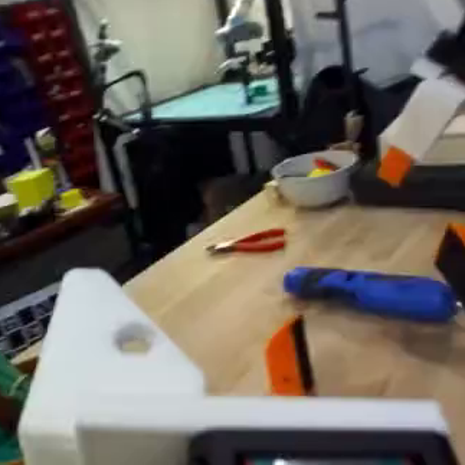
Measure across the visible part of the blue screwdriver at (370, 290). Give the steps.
Physical size ≈ 4.5 cm
Endpoints: (368, 312), (372, 272)
Size in the image = √((372 − 368)² + (312 − 272)²) = 40 px
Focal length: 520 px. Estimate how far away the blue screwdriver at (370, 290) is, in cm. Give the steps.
Depth = focal length × physical size / size in the image = 520 × 4.5 / 40 = 58.5 cm
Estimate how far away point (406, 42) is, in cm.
168.7
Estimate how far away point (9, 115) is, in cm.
377.3
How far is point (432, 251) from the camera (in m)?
0.704
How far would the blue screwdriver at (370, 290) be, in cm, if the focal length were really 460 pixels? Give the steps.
Depth = focal length × physical size / size in the image = 460 × 4.5 / 40 = 51.8 cm
